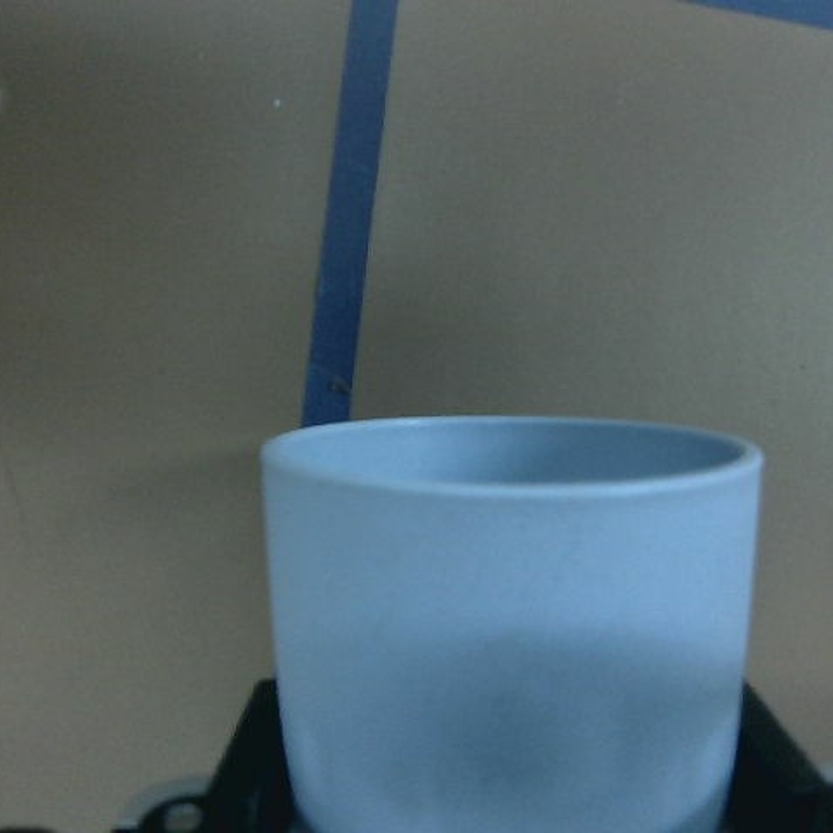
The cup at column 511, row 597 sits 0.06 meters from the gripper's fingertips.
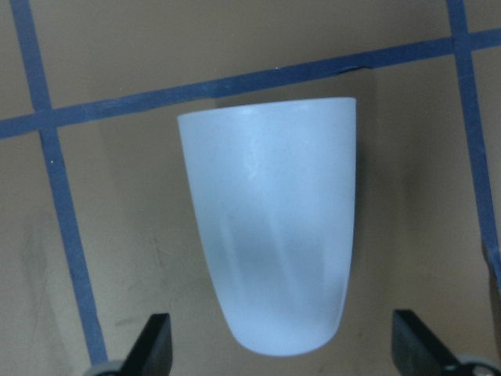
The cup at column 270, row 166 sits 0.07 meters from the gripper's fingertips.
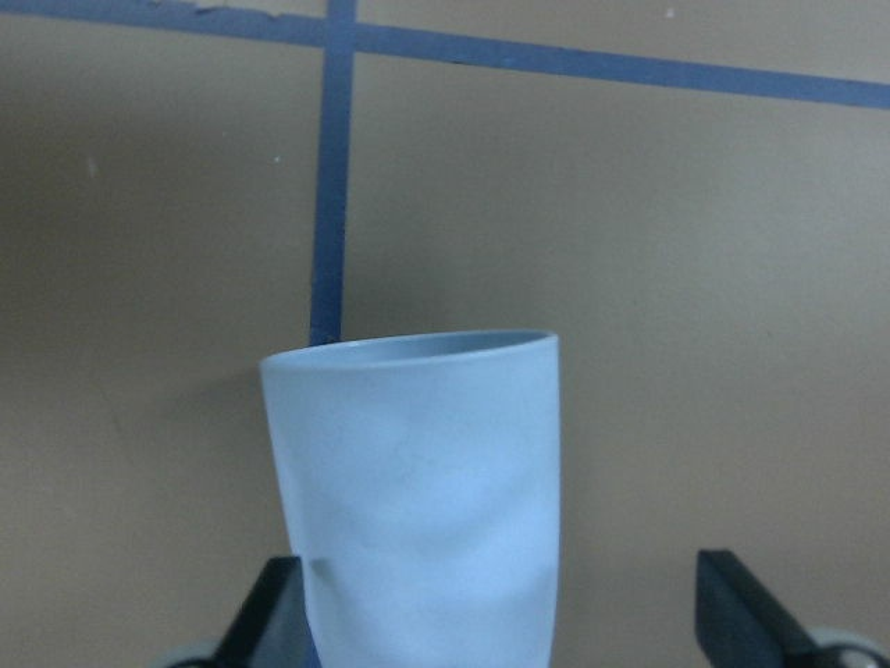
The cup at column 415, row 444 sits 0.04 meters from the gripper's fingertips.
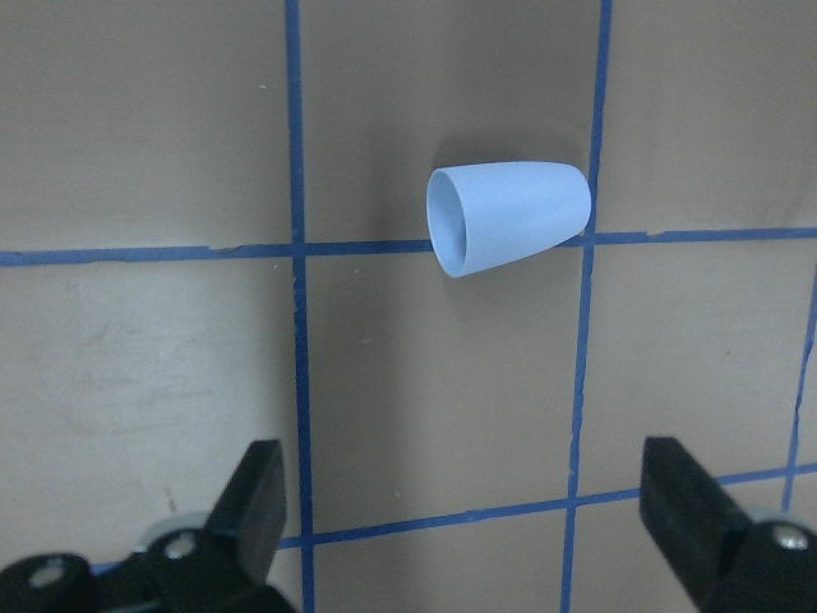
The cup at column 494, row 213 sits 0.26 meters from the gripper's fingertips.
